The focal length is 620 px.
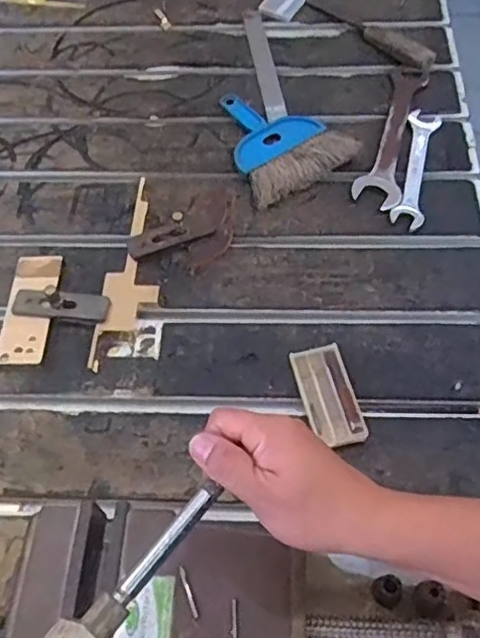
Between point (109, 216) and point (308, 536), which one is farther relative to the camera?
point (109, 216)

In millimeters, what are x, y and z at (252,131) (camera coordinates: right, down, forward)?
(16, -235, 772)

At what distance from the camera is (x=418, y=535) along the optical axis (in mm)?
333

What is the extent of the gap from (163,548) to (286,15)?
2.583 ft

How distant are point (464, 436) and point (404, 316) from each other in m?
0.136

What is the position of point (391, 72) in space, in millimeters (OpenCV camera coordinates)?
(199, -324, 807)

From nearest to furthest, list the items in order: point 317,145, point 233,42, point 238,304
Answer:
1. point 238,304
2. point 317,145
3. point 233,42

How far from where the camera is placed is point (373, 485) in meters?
0.354

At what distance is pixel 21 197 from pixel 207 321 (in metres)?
0.287

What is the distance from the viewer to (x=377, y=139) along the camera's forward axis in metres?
0.743

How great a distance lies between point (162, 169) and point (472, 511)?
552 mm

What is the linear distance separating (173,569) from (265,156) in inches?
19.15

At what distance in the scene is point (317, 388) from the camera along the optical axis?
0.588 metres

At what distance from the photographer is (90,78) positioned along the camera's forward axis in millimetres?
853

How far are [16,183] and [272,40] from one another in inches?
16.20

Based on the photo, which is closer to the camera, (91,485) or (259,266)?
(91,485)

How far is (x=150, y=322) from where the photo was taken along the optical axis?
2.120ft

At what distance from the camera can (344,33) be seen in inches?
33.55

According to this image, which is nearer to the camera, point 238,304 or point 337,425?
point 337,425

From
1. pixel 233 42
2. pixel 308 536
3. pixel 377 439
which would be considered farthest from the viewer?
pixel 233 42

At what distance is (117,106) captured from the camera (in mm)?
817

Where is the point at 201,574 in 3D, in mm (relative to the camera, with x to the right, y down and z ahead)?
(-25, 169, 414)

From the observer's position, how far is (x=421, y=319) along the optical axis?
0.632 metres
